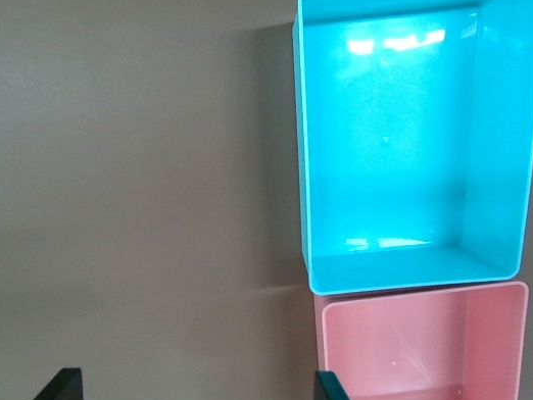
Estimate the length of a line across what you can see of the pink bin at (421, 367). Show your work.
True span ≈ 24.8 cm
Edge pixels: (319, 355), (518, 375)
Span in the image = √((518 − 319)² + (375 − 355)²) = 200 px
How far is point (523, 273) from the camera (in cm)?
54.5
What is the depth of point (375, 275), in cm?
47.7
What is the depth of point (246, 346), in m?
0.577
